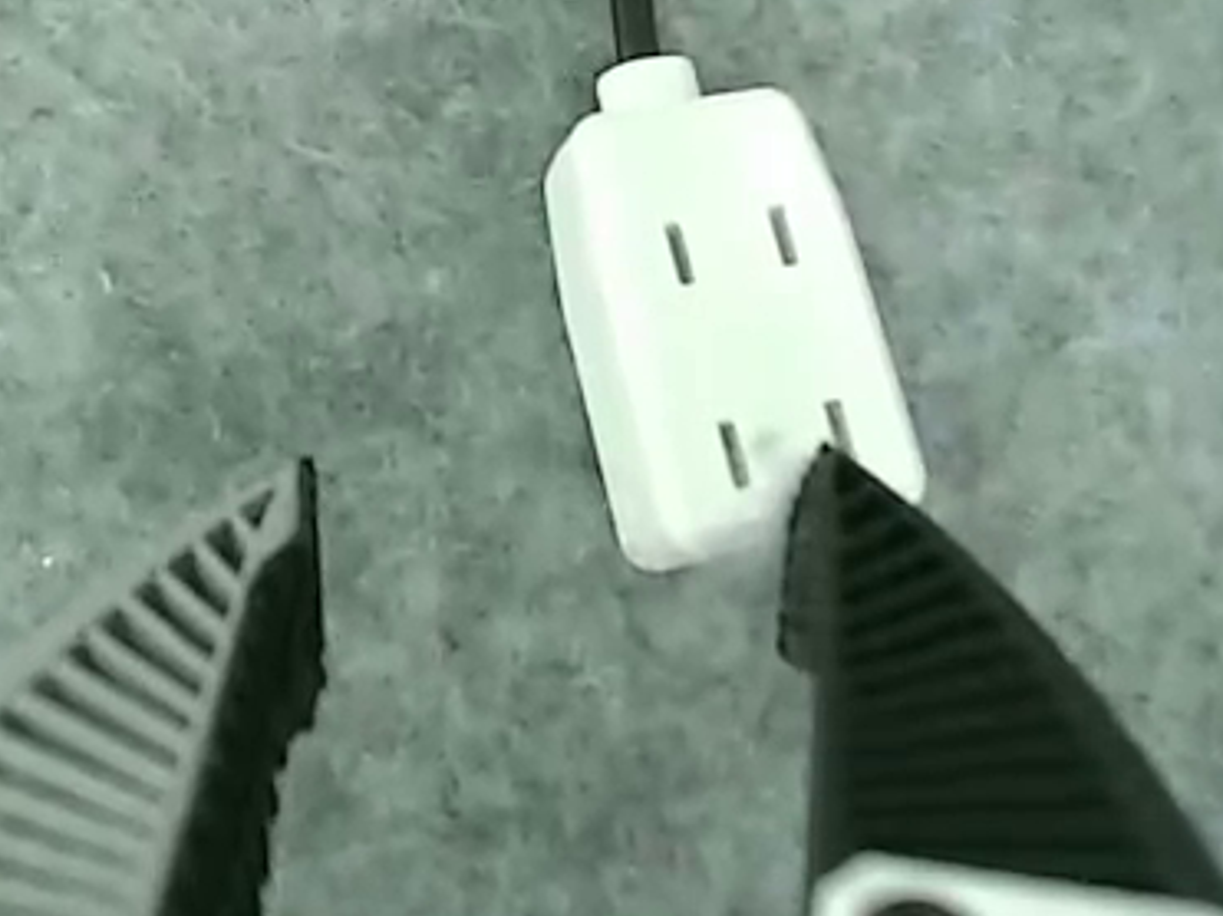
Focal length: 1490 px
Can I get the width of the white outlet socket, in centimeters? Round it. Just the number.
3
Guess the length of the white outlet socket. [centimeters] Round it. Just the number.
5
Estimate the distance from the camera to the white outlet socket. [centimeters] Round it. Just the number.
16
